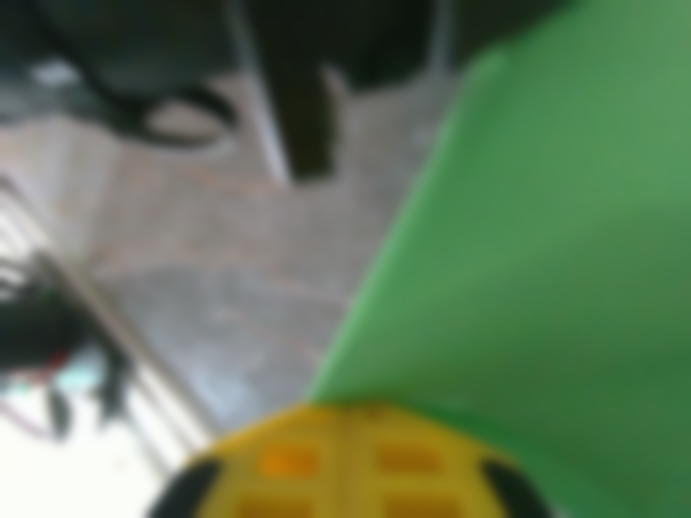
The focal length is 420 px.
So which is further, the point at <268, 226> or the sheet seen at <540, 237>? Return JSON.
{"answer": "point at <268, 226>"}
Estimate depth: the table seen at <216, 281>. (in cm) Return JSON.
{"answer_cm": 21.1}
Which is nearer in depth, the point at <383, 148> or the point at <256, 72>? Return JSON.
{"answer": "point at <256, 72>"}
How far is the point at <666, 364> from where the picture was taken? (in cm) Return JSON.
{"answer_cm": 8.8}
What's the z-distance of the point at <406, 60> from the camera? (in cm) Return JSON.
{"answer_cm": 9.0}
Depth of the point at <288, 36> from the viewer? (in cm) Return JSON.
{"answer_cm": 5.9}
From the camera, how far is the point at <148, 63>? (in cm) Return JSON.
{"answer_cm": 8.1}
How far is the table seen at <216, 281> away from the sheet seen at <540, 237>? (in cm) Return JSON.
{"answer_cm": 16.1}
